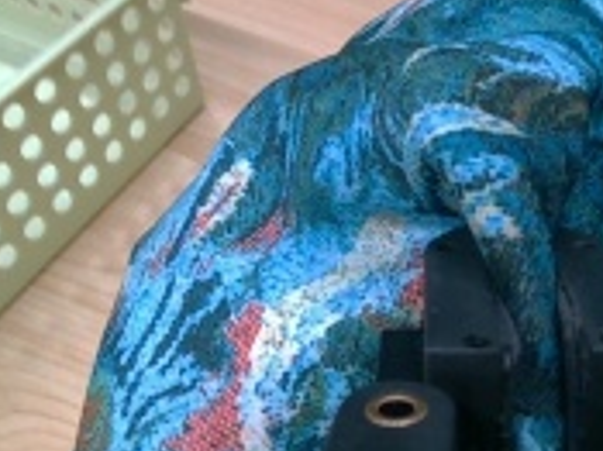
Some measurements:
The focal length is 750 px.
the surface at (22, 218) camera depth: 30cm
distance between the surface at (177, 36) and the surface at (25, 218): 10cm
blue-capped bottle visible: N
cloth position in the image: (522, 218)
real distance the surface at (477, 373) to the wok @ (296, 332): not visible
